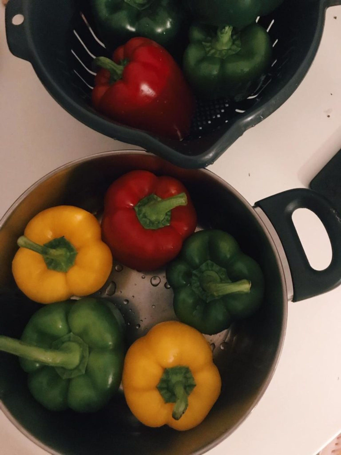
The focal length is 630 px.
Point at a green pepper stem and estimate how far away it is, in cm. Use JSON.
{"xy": [162, 207], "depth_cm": 49.2}
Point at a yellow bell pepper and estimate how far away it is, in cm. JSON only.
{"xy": [170, 377], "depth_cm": 48.6}
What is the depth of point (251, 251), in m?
0.529
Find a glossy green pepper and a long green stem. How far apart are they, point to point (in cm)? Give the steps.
Glossy green pepper: pixel (214, 282), depth ≈ 50.5 cm
Long green stem: pixel (53, 252), depth ≈ 49.0 cm
Difference across the image ≈ 13.0 cm
Depth difference = 50.5 - 49.0 = 1.5 cm
Total distance = √(difference across the image² + depth difference²) = √(13.0² + 1.5²) = 13.1 cm
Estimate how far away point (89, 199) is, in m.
0.554
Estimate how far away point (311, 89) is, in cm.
56.0
